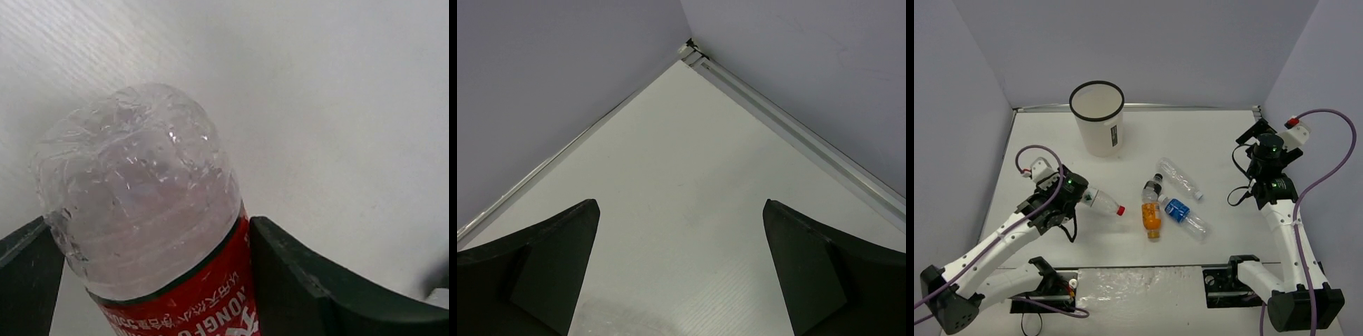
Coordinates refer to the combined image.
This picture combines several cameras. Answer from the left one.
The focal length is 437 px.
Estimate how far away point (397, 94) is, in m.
0.249
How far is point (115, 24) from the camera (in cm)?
20.0
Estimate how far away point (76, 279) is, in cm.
22.0
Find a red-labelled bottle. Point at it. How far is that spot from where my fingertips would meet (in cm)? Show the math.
Where the fingertips would meet: pixel (157, 224), depth: about 14.9 cm
Red-labelled bottle: pixel (162, 247), depth: about 11.9 cm
Ahead = object depth - fingertip depth = 11.9 - 14.9 = -3.0 cm
Right of the fingertips: about 0.2 cm
Down from the fingertips: about 0.3 cm
Distance = sqrt(ahead^2 + right^2 + down^2) = sqrt((-3.0)^2 + 0.2^2 + 0.3^2) = 3.0 cm
